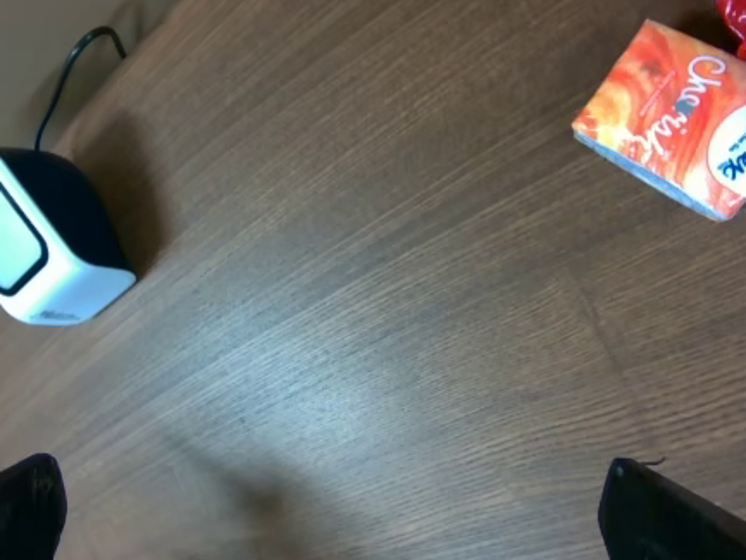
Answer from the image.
Q1. How far in front of the tool tip does the orange box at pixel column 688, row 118 sit along the gripper's axis, ignoring sideways offset (cm)? Number only.
A1. 15.2

Q2. To aim at the orange box, where should the TCP go, across and up or down (cm)? Number only. Count right and down as positive.
A2. [13.8, -3.8]

